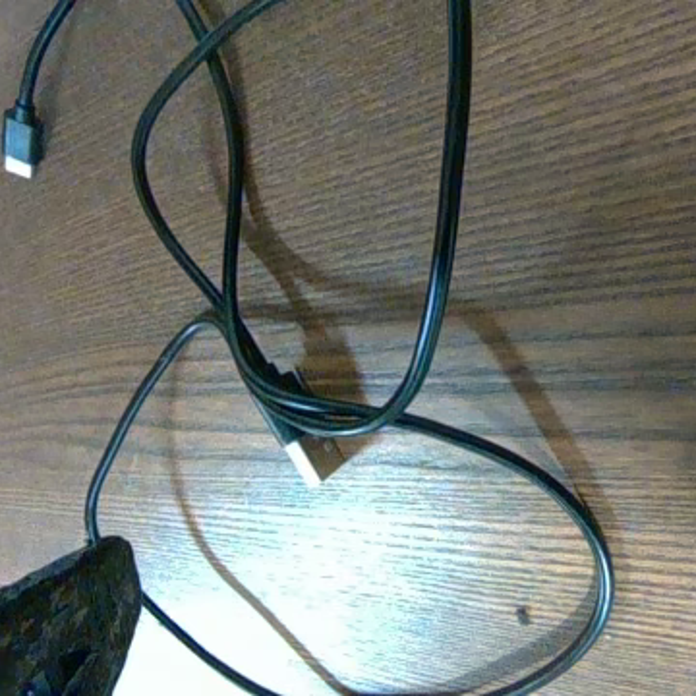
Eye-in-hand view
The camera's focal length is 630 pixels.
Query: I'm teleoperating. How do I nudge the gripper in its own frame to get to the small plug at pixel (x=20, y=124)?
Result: Left: 13.5 cm, up: 5.3 cm, forward: 13.6 cm
